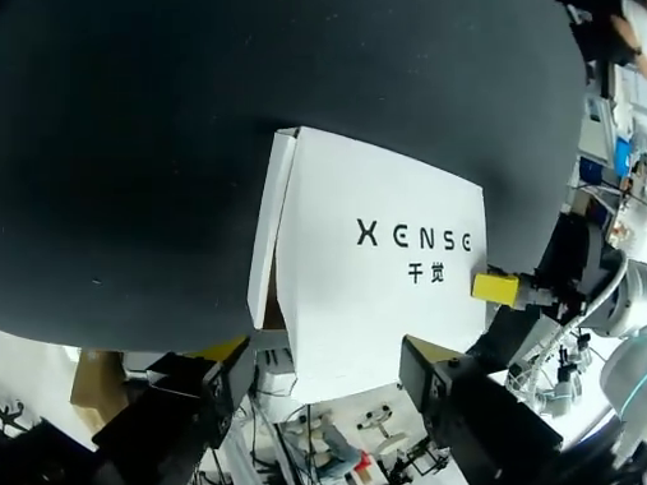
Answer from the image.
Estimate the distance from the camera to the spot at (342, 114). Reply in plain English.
I'd estimate 18.8 centimeters.

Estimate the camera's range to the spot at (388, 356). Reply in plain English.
Close to 15.7 centimeters.

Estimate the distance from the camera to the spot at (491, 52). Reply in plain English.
Its depth is about 20.9 centimeters.

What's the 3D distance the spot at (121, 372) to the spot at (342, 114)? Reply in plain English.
My estimate is 109.0 centimeters.

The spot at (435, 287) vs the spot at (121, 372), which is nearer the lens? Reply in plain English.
That's the spot at (435, 287).

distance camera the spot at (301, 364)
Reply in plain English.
Close to 13.2 centimeters.

